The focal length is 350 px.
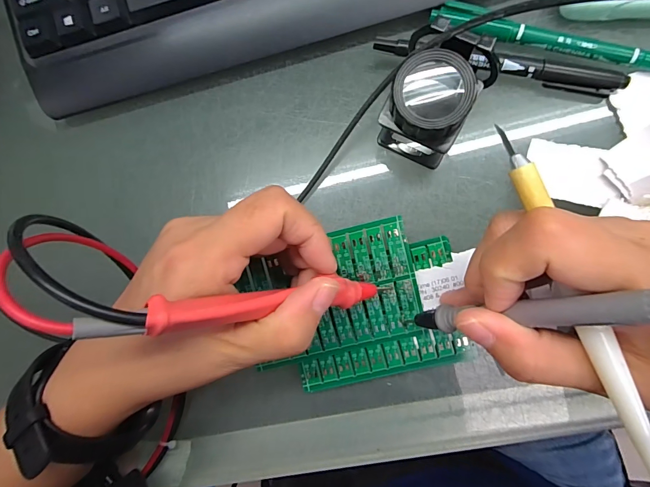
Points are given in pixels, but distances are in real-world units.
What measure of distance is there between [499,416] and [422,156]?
162 mm

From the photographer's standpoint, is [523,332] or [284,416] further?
[284,416]

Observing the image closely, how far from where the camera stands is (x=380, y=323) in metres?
0.204

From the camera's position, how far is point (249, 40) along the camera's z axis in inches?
8.68

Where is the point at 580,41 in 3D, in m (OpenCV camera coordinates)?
(0.143, -0.113, 0.197)

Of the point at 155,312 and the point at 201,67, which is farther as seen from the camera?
the point at 201,67

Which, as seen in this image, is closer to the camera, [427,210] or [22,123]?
[427,210]

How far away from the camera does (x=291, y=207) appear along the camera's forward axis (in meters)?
0.141

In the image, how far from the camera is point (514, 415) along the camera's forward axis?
20.9cm

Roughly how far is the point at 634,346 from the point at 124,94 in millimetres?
301

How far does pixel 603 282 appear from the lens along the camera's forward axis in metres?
0.108

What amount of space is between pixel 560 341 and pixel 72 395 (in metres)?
0.199

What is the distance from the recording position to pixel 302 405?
0.721 feet

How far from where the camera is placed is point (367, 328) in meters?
0.204

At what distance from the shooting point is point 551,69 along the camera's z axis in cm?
19.9

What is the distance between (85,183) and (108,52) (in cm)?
9.1

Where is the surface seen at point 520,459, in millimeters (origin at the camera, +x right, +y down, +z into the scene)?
(198, 219, 358)

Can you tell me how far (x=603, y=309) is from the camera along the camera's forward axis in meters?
0.108

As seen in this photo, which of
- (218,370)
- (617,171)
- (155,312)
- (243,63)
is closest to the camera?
(155,312)

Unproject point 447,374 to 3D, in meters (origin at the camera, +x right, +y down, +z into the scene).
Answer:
(0.074, 0.080, 0.214)

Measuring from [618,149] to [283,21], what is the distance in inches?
8.00

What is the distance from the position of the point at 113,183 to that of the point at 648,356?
30.0cm

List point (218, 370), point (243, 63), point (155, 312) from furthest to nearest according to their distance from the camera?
point (243, 63), point (218, 370), point (155, 312)
